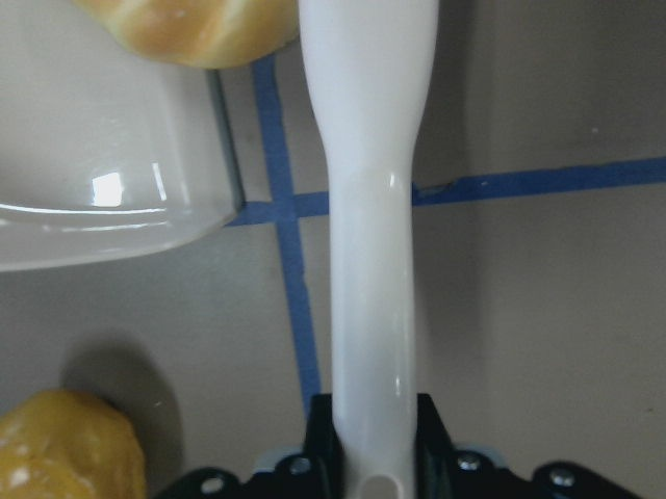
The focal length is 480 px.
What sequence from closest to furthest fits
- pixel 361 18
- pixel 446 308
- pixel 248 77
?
1. pixel 361 18
2. pixel 248 77
3. pixel 446 308

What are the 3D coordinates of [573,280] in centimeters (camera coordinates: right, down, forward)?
(9.8, 1.4, 20.1)

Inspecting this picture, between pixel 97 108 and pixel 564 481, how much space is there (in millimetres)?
198

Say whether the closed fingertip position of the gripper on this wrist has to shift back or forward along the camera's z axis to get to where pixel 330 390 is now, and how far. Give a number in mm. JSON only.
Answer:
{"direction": "forward", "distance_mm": 64}

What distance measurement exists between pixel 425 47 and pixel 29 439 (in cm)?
19.9

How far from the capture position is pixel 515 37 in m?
0.176

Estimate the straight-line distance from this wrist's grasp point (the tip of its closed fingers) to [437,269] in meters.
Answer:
0.073

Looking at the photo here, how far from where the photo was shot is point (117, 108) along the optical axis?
18.9 centimetres

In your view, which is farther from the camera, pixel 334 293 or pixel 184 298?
pixel 184 298

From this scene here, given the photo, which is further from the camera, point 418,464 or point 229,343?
point 229,343

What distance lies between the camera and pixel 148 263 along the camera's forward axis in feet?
0.686

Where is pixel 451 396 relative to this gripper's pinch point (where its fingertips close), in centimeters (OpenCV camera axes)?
(4.0, 0.9, 6.0)

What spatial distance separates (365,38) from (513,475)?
0.115 m

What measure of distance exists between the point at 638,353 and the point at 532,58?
134 mm

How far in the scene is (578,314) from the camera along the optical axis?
0.205 meters

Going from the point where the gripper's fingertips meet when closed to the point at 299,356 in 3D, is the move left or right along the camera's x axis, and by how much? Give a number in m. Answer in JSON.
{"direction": "left", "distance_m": 0.029}

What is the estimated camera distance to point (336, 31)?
12.8cm

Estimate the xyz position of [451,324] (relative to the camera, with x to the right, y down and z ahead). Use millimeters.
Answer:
(49, 34, 210)

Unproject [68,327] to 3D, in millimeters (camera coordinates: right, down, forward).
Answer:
(-125, 38, 221)

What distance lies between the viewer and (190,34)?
14.8 centimetres

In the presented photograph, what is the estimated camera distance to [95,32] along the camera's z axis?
0.182m

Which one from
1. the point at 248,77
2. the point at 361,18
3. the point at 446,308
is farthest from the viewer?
the point at 446,308

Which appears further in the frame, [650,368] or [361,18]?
[650,368]

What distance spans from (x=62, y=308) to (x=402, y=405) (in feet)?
0.553

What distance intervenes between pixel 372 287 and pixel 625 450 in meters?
0.178

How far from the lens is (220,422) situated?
0.231m

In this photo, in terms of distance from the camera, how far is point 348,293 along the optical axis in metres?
0.130
